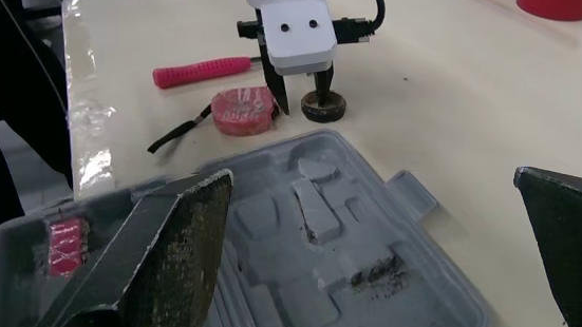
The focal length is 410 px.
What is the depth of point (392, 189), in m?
0.289
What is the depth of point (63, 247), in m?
0.254
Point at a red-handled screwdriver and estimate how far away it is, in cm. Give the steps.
Pixel: (167, 77)
Edges: (153, 80), (251, 64)
Size in pixels = sqrt((251 - 153)**2 + (80 - 64)**2) = 99 px
True size ~ 10.3 cm
Distance = focal length * true size / size in pixels = 410 * 10.3 / 99 = 42.7 cm
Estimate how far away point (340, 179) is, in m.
0.307
